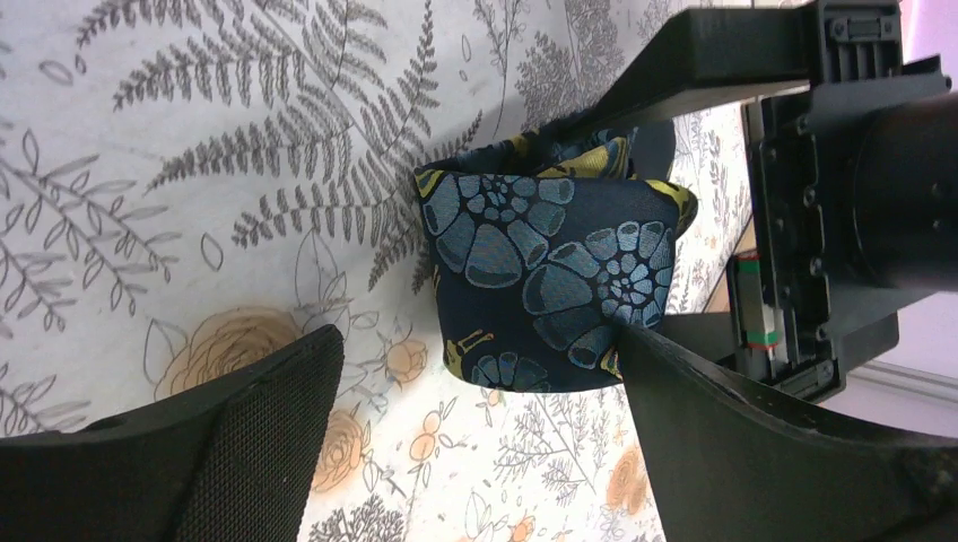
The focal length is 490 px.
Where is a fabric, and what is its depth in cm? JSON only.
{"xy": [554, 230], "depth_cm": 14.1}
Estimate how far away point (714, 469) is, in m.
0.09
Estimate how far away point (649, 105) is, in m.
0.17
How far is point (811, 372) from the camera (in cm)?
16.7
